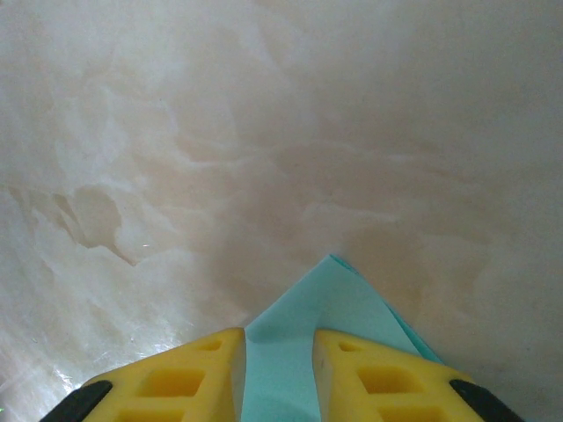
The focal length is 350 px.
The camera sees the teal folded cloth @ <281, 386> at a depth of 0.10 m.
